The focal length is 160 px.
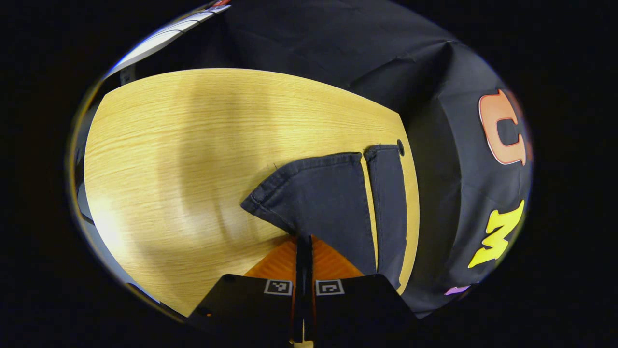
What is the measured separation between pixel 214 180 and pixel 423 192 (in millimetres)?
654

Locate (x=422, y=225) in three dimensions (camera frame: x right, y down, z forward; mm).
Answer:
(492, 235, 506)

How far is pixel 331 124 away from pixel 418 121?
0.473 metres

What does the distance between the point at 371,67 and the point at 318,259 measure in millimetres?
687

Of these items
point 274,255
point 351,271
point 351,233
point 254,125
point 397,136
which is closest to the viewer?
point 351,271

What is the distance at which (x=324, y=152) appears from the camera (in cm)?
19.0

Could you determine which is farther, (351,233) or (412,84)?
(412,84)

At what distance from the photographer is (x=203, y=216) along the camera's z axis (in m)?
0.102

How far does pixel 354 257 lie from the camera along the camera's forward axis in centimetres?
19.5

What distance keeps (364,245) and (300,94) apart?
269 mm

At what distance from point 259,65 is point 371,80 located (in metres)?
0.473

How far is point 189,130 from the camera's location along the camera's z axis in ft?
0.322

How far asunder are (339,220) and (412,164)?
45.5 cm

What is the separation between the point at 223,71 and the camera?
11.6 centimetres

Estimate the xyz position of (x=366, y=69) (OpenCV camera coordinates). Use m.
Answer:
(0.230, -0.485, 0.440)

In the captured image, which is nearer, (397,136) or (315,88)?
(315,88)

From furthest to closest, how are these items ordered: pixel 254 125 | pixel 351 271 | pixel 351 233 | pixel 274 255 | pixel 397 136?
pixel 397 136
pixel 351 233
pixel 254 125
pixel 274 255
pixel 351 271

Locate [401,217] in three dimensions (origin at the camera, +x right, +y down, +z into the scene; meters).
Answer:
(0.234, 0.115, 0.328)

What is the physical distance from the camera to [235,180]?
4.84 inches

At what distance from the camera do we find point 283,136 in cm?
15.6

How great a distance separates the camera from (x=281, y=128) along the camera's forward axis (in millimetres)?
155

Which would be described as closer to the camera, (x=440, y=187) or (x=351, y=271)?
(x=351, y=271)

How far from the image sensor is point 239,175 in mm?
126
